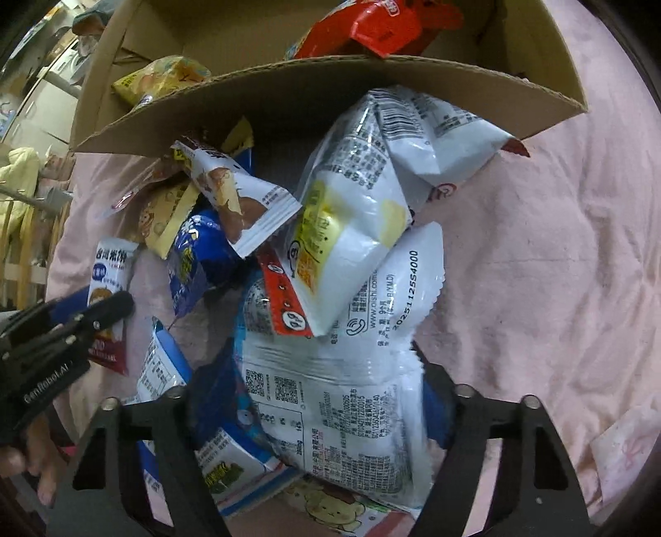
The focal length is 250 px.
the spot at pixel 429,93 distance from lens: 6.8cm
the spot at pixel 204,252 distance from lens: 9.8cm
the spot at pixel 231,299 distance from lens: 13.6cm
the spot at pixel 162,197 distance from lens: 12.6cm
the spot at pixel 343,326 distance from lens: 8.1cm
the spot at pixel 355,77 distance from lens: 6.6cm
